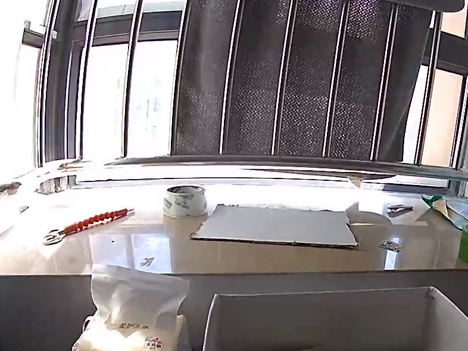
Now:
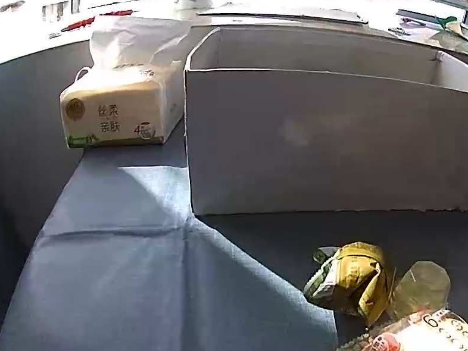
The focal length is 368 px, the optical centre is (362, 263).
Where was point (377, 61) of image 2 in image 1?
[374, 310]
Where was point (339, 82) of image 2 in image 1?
out of view
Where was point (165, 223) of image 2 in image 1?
out of view
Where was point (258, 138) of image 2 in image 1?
out of view
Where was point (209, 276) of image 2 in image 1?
out of view
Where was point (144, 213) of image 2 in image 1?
out of view
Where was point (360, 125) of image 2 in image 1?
out of view
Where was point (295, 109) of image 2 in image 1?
out of view
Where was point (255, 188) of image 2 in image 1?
out of view
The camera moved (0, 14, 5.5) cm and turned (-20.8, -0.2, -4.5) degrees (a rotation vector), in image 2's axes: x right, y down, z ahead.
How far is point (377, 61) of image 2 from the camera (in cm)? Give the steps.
Match in image 1: (374, 310)
Lens distortion: too large to triangulate
Depth ≈ 40.3 cm
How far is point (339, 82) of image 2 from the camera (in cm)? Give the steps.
Match in image 1: out of view, so can't triangulate
Depth ≈ 22.5 cm
